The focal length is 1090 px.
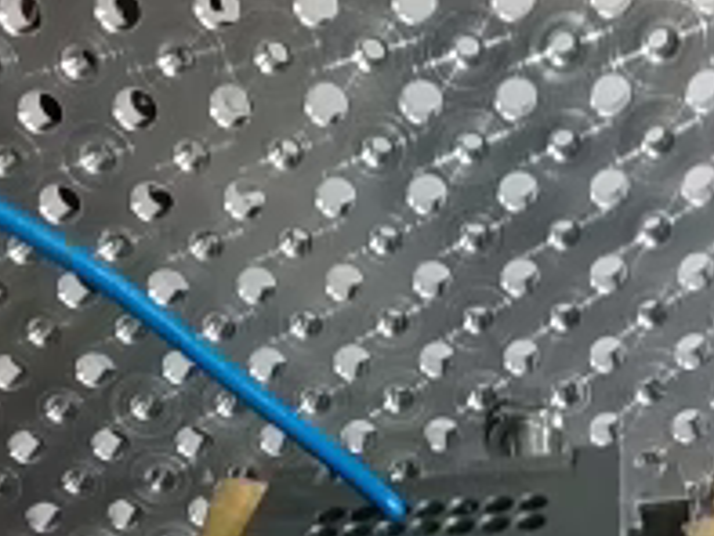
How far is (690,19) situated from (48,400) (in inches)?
7.77

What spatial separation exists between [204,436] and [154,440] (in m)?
0.014

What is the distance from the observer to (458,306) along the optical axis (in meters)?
0.293

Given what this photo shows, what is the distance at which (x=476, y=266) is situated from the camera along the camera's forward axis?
0.289 meters

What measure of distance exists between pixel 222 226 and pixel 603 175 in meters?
0.099

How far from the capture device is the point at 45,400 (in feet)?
1.023

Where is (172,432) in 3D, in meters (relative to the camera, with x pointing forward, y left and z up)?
(0.313, 0.052, -0.047)

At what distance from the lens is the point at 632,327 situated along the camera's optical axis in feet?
0.954

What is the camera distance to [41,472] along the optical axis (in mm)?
320

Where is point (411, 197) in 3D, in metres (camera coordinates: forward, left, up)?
(0.284, -0.014, 0.018)

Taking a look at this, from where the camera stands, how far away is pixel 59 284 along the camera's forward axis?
0.301 m

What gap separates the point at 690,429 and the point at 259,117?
14.7 centimetres

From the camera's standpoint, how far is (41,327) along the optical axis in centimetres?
30.8

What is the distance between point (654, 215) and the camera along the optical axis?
0.919ft

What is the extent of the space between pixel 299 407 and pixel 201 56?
0.097 meters

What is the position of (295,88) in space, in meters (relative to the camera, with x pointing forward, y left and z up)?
(0.277, 0.015, 0.044)

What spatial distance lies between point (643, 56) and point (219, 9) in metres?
0.103

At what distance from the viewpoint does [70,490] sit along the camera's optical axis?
32.2cm
